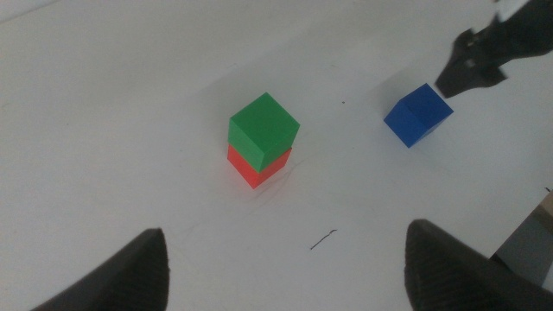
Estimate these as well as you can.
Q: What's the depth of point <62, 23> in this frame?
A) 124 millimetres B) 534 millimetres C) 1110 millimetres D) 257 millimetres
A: B
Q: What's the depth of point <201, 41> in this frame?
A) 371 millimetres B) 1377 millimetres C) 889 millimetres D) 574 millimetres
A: D
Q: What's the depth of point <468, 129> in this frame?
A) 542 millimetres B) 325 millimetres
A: A
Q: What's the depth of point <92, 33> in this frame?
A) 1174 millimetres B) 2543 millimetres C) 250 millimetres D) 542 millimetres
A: D
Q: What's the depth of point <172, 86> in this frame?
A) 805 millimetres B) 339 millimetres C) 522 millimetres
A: C
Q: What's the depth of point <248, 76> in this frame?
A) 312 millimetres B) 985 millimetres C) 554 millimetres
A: C
